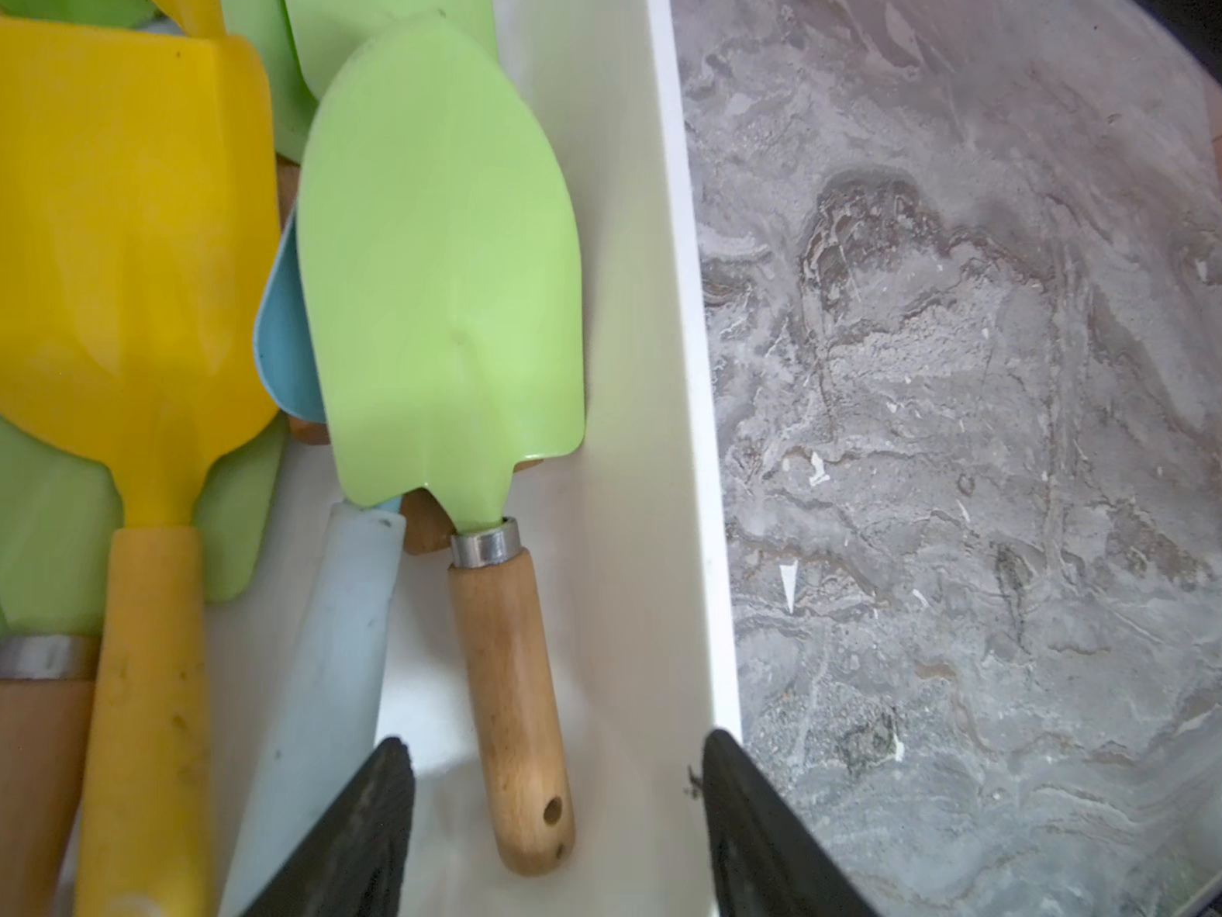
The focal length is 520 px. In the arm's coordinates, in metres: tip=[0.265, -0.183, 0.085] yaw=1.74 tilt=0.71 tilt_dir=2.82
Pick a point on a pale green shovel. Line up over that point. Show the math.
Pale green shovel: pixel (446, 406)
Going straight down, the gripper lands at: (497, 699)
Offset right in the image ≈ -0.016 m
Offset up in the image ≈ 0.067 m
Image right, in the arm's axes = (cos(yaw), sin(yaw)) = (cos(1.74), sin(1.74)) = (-0.168, 0.986)
Image up, in the arm's axes = (-sin(yaw), cos(yaw)) = (-0.986, -0.168)
Move = offset right × image right + offset up × image up = -0.016 × (-0.168, 0.986) + 0.067 × (-0.986, -0.168) = (-0.063, -0.027) m
New position = tip + move = (0.265, -0.183) + (-0.063, -0.027) = (0.202, -0.210) m
Distance to move = √((-0.063)² + (-0.027)²) = 0.069 m
Already lined up (within 0.02 m)? 0.069 ≥ 0.02, so no
